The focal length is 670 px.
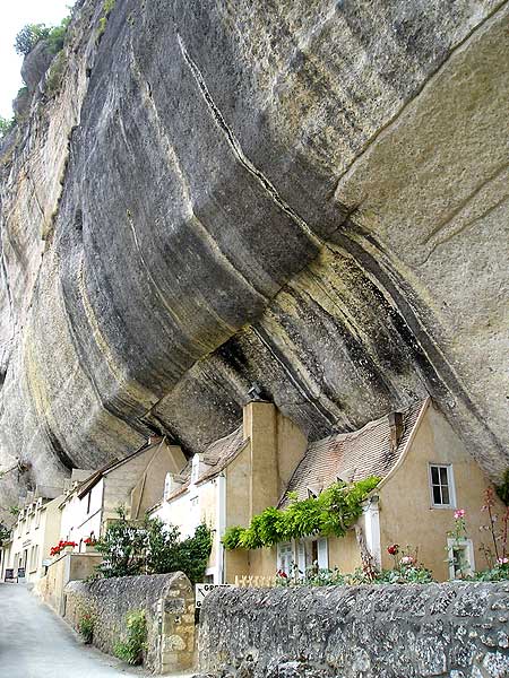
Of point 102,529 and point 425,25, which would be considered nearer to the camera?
point 425,25

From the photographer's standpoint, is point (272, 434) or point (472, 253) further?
point (272, 434)

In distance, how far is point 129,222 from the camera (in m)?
19.0

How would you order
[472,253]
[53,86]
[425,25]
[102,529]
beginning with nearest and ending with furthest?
[425,25] < [472,253] < [102,529] < [53,86]

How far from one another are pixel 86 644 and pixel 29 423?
70.5ft

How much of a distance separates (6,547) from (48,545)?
55.1 feet

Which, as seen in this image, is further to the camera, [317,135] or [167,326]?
[167,326]

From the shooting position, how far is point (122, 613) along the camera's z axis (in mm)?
14039

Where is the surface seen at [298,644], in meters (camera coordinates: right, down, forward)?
(0.50, 3.48, 7.64)

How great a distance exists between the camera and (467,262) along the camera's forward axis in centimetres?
1282

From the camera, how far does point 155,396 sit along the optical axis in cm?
2358

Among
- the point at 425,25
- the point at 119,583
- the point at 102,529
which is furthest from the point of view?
the point at 102,529

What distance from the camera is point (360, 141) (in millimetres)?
12227

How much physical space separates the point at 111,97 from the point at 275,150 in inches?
320

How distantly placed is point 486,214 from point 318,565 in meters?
9.19

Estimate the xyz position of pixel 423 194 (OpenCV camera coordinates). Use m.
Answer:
(3.15, -2.69, 12.49)

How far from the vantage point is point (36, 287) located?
3083 cm

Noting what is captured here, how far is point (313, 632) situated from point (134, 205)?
13.7 m

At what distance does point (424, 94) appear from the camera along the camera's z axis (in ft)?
36.4

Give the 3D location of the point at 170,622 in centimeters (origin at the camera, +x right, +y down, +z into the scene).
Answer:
(-151, 507, 1199)

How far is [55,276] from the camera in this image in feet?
89.4

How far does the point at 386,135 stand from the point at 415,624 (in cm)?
862

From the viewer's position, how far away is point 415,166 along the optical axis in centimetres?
1217
